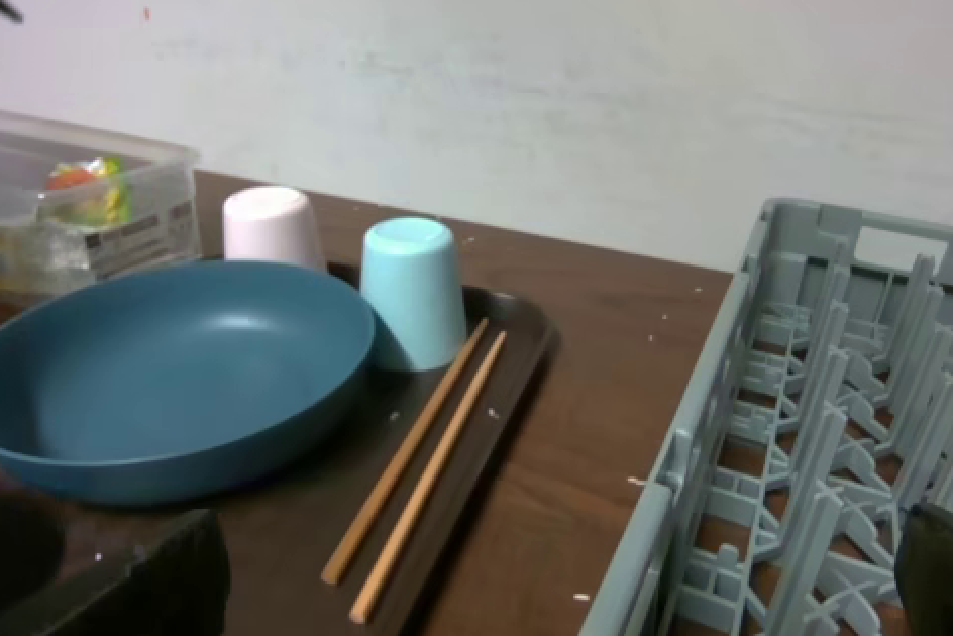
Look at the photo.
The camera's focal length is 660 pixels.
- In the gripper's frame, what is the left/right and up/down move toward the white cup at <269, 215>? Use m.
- 0.202 m left / 0.044 m down
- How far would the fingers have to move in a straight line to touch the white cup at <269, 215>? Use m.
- 0.412 m
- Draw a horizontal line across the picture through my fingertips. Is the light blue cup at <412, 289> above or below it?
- above
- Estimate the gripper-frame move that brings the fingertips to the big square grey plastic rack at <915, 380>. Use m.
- 0.195 m right / 0.110 m down / 0.251 m forward
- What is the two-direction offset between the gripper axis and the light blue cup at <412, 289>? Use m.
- 0.097 m left / 0.078 m down
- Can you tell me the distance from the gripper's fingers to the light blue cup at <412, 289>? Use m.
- 0.332 m
